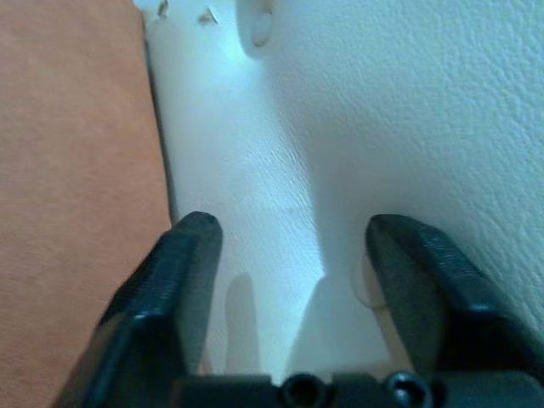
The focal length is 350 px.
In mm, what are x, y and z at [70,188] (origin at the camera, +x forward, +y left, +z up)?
(149, 89, 6)

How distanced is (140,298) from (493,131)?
0.083m

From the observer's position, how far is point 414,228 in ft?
0.264

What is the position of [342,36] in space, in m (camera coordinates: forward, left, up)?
(0.116, -0.024, 0.056)

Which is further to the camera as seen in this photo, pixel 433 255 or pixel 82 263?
pixel 82 263

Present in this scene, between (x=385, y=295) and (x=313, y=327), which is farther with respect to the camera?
(x=313, y=327)

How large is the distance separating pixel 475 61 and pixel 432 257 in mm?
49

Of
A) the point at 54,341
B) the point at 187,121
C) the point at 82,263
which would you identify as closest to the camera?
the point at 54,341

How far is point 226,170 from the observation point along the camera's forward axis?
0.184 metres

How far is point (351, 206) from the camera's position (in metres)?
0.114

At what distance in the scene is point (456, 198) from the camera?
0.274 feet

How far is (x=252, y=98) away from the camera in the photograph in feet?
0.592

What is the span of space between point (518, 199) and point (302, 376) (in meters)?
0.059

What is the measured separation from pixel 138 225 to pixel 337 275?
0.097 metres

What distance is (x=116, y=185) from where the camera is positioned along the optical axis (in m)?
0.168

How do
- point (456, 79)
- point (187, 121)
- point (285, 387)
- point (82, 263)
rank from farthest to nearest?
1. point (187, 121)
2. point (82, 263)
3. point (456, 79)
4. point (285, 387)

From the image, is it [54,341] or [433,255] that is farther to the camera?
[54,341]

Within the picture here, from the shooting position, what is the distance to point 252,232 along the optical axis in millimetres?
154

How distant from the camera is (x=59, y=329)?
114 millimetres

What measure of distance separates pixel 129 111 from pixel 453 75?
0.608 ft

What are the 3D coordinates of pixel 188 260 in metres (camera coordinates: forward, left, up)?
(0.069, 0.017, -0.012)

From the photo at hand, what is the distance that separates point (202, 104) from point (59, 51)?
3.39 inches

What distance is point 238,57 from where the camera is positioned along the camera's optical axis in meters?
0.204
